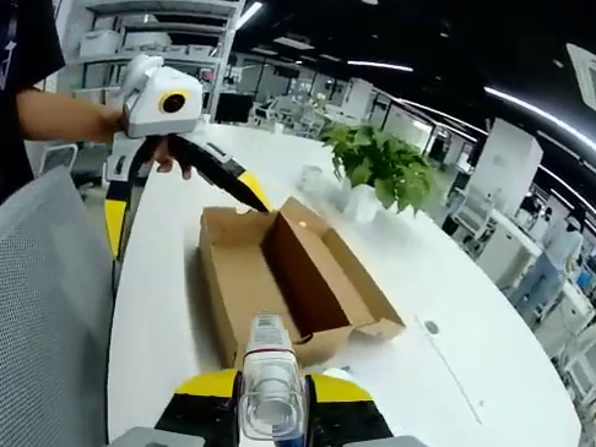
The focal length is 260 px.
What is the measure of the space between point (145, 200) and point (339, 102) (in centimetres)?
622.0

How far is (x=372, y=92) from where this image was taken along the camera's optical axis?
18.089 ft

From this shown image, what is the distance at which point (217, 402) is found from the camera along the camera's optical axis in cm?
6.8

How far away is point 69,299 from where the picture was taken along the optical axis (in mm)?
219

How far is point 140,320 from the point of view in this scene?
301 millimetres

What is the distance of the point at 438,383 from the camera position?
355 millimetres

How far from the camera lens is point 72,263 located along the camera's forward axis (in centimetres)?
24.4

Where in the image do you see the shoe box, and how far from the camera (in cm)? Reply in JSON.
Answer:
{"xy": [288, 281], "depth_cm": 45.3}

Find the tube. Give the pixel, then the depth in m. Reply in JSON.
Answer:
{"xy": [267, 386], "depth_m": 0.088}

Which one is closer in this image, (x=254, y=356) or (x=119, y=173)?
(x=254, y=356)

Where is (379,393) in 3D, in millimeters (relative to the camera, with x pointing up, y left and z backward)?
(-252, -131, -317)

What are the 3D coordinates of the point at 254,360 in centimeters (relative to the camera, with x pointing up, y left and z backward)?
(-6.5, 2.0, -11.0)

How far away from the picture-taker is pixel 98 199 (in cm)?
174.0

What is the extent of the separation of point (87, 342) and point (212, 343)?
0.180 m

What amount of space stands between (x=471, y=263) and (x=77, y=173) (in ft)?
7.681

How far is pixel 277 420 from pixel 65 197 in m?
0.372

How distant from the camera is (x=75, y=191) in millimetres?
273

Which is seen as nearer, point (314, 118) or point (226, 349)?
point (226, 349)

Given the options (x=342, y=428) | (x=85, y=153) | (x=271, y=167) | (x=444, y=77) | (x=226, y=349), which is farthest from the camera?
(x=444, y=77)
